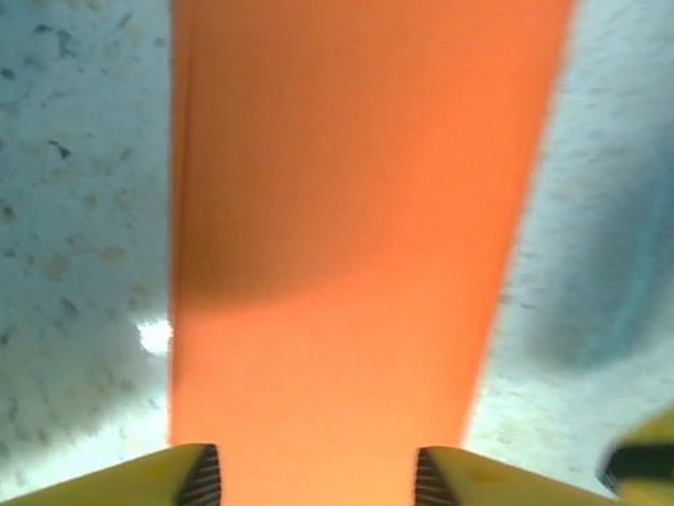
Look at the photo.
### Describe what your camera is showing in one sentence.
A smooth, flat-looking orange object lies on a pale speckled surface, with the yellow and black tips of my gripper at the bottom of the view.

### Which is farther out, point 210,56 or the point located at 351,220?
The point located at 351,220

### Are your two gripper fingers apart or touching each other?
They are apart, with a gap between them.

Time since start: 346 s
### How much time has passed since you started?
346 seconds have passed since the start.

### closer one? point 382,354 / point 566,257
Point 382,354

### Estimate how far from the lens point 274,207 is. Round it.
10 cm

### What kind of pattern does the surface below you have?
It is pale with scattered brown and grey speckles.

